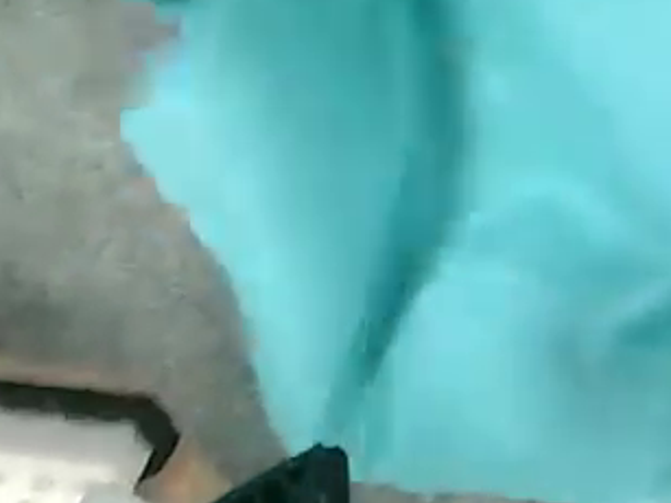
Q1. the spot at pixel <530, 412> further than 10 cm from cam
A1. Yes.

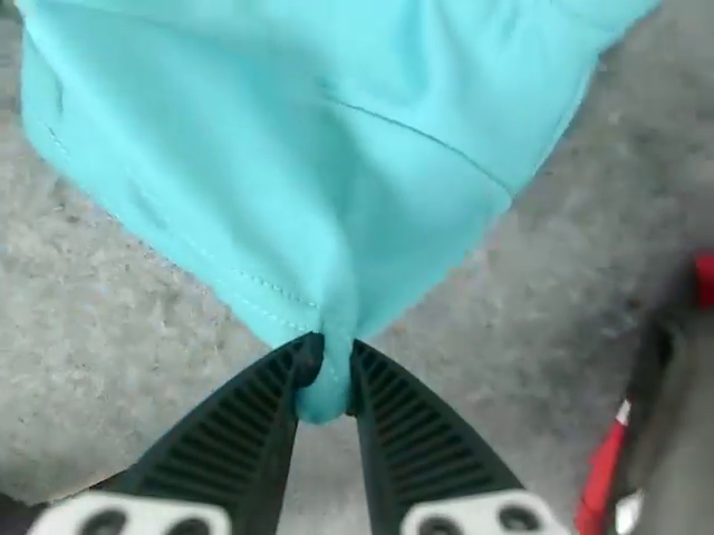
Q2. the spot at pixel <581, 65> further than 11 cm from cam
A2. Yes.

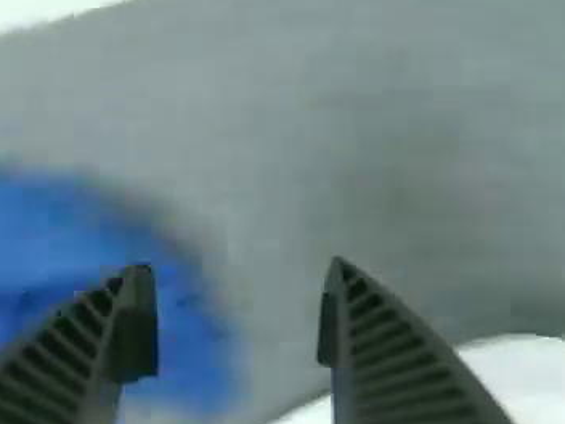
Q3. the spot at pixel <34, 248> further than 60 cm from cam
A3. No.

